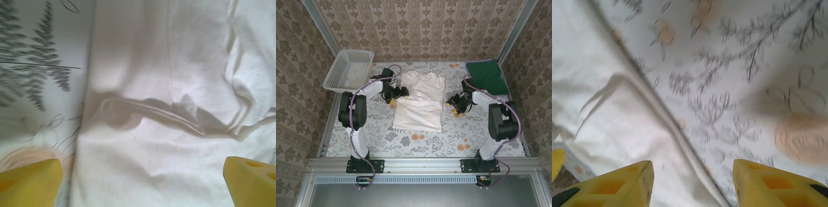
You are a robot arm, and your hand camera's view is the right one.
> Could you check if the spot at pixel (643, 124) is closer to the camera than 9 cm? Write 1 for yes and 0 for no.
0
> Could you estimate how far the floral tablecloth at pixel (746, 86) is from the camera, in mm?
In this image, the depth of the floral tablecloth at pixel (746, 86) is roughly 94 mm.
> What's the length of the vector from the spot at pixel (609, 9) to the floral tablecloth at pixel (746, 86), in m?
distance from the spot at pixel (609, 9) to the floral tablecloth at pixel (746, 86) is roughly 0.10 m
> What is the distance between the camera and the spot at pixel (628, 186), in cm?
Seen from the camera, the spot at pixel (628, 186) lies at a depth of 6 cm.
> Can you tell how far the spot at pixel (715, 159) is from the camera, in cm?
The camera is separated from the spot at pixel (715, 159) by 14 cm.
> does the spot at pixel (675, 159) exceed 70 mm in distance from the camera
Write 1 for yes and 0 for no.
1
